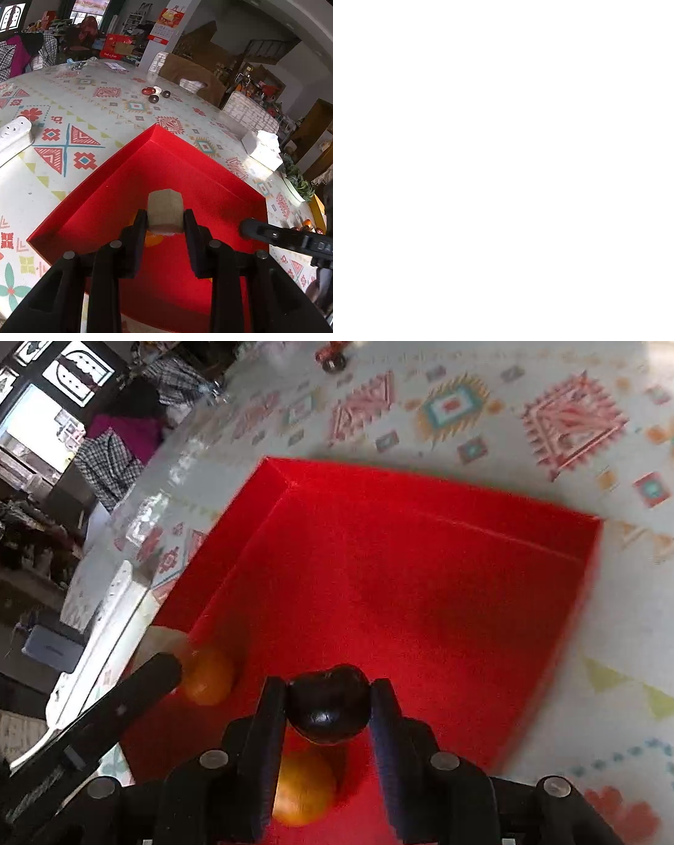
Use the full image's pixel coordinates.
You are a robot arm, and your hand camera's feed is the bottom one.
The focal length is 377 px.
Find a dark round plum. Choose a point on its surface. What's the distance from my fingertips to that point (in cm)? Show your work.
Where the fingertips would meet: pixel (326, 695), depth ≈ 12.9 cm
Dark round plum: pixel (328, 702), depth ≈ 11.1 cm
Ahead = object depth - fingertip depth = 11.1 - 12.9 = -1.8 cm
Right of the fingertips ≈ 0.0 cm
Down from the fingertips ≈ -0.3 cm
Straight-line distance = √(ahead² + right² + down²) = √((-1.8)² + 0.0² + (-0.3)²) = 1.8 cm
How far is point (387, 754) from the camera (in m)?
0.085
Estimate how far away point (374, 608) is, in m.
0.188
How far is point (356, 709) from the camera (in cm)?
11.1
